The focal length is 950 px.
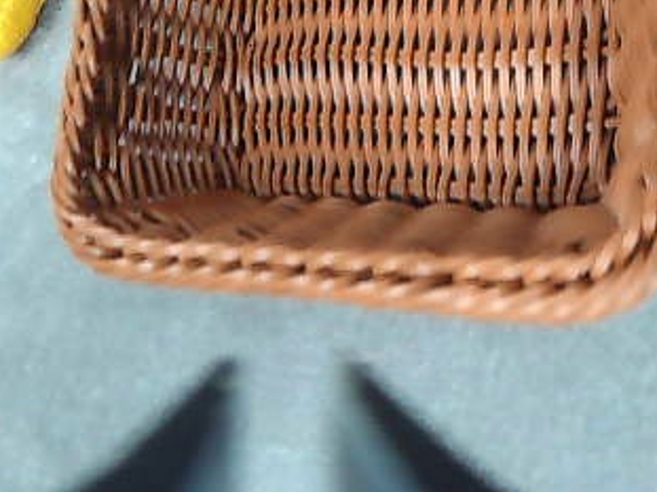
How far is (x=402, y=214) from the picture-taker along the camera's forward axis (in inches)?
11.02

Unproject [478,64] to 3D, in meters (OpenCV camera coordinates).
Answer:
(0.046, -0.056, 0.291)

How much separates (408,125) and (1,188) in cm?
18.4

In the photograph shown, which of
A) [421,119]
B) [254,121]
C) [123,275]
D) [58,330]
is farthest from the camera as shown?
[58,330]

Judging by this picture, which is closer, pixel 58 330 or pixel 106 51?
pixel 106 51

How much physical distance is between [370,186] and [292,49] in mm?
59

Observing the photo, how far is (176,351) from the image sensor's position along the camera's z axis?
335 mm

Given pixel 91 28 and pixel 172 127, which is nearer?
pixel 91 28

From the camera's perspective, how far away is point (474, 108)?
0.948 ft

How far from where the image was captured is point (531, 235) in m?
0.24

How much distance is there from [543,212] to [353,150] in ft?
0.22

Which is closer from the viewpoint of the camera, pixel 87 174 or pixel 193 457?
pixel 193 457

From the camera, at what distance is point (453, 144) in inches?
11.46

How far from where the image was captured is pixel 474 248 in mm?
236

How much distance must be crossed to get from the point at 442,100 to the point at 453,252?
75 mm

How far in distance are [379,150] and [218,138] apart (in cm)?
6.1

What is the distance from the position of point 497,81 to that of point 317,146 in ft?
0.21

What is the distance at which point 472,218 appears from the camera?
267mm

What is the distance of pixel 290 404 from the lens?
312 mm

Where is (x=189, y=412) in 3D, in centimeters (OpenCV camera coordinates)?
(-4.8, 5.7, 32.8)

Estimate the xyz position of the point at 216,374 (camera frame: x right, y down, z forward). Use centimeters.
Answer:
(-3.8, 4.4, 32.6)

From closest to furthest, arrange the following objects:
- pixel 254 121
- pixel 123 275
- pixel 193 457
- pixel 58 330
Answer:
pixel 193 457, pixel 123 275, pixel 254 121, pixel 58 330

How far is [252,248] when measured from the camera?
0.25 m
